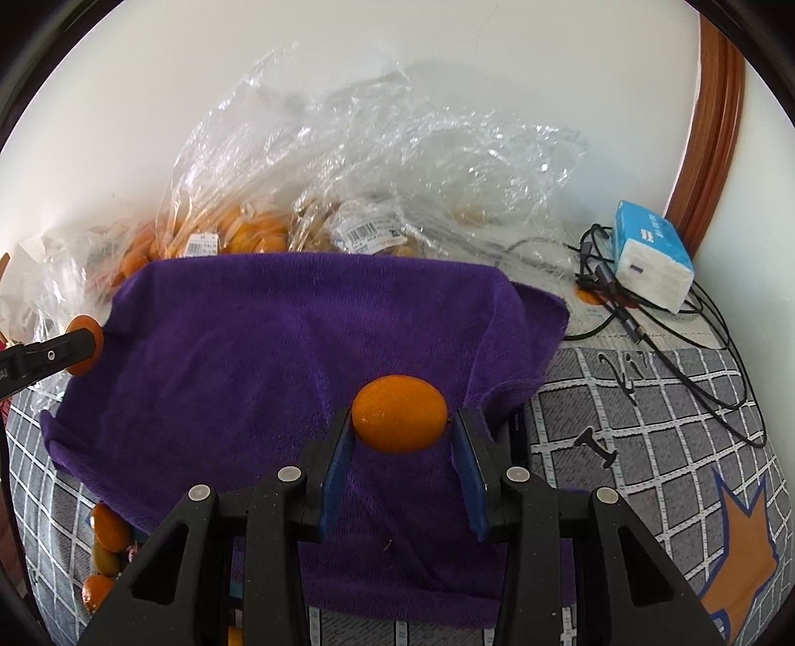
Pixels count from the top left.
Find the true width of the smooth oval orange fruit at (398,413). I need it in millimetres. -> It measures about 35 millimetres.
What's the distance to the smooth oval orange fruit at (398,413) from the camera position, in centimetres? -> 10 centimetres or so.
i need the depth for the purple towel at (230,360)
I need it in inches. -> About 8 inches.
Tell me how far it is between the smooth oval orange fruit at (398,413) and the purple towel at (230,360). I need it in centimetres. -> Estimated: 15 centimetres.
